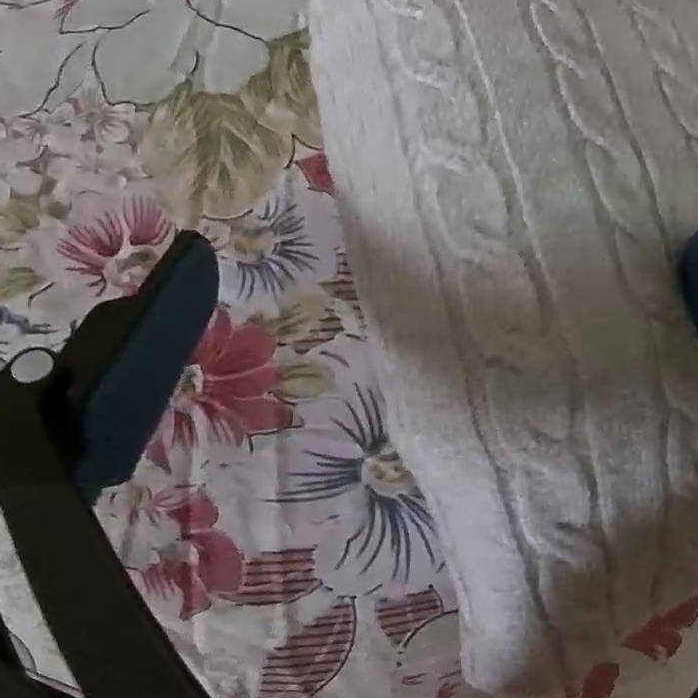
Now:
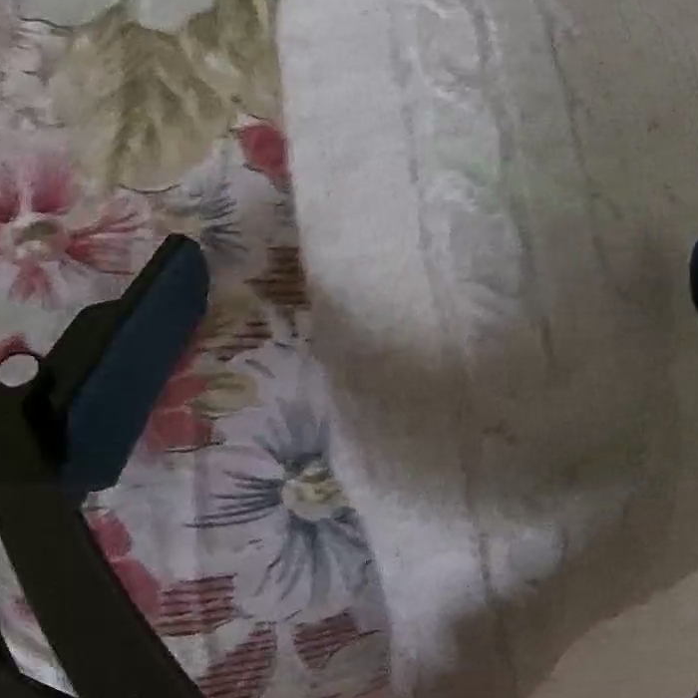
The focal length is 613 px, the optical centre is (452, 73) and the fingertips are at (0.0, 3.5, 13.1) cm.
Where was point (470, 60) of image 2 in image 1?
[444, 46]
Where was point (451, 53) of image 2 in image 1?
[427, 44]
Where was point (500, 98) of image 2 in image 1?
[478, 80]
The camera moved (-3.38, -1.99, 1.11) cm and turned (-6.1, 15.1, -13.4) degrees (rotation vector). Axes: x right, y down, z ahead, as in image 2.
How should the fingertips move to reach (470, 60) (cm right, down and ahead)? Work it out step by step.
In image 1: (444, 46)
Lens distortion: small
With the camera's turn undone = (444, 46) rotated by (6.1, -15.1, 13.4) degrees = (293, -43)
Disparity in x = 293 - 470 = -177 px
Pixels from centre = 293 - 452 = -159 px
Depth = (focal length * move right - pixels from centre * move ahead) / disparity = (613 * (-3.38) - (-159) * 1.11) / (-177) = (-2071.94 - (-176.49)) / (-177) = -1895.45 / (-177) = 10.7 cm
Right of the camera = (x - centre x) * depth / focal length = (470 - 452) * 10.7 / 613 = 0.3 cm
Down from the camera = (y - centre y) * depth / focal length = (60 - 73) * 10.7 / 613 = -0.2 cm
From the fingertips = (right, down, depth) - fingertips = (0.3, -0.2, 10.7) - (0.0, 3.5, 13.1) = (0.3, -3.7, -2.4) cm
Between the fingers? no
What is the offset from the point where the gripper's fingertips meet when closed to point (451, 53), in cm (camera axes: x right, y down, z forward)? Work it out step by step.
In image 1: (427, 44)
Lens distortion: small
With the camera's turn undone = (427, 44) rotated by (6.1, -15.1, 13.4) degrees = (276, -50)
Disparity in x = 276 - 451 = -175 px
Pixels from centre = 276 - 452 = -176 px
Depth = (focal length * move right - pixels from centre * move ahead) / disparity = (613 * (-3.38) - (-176) * 1.11) / (-175) = (-2071.94 - (-195.36)) / (-175) = -1876.58 / (-175) = 10.7 cm
Right of the camera = (x - centre x) * depth / focal length = (451 - 452) * 10.7 / 613 = 0.0 cm
Down from the camera = (y - centre y) * depth / focal length = (53 - 73) * 10.7 / 613 = -0.3 cm
From the fingertips = (right, down, depth) - fingertips = (0.0, -0.3, 10.7) - (0.0, 3.5, 13.1) = (0.0, -3.8, -2.4) cm
Between the fingers? no
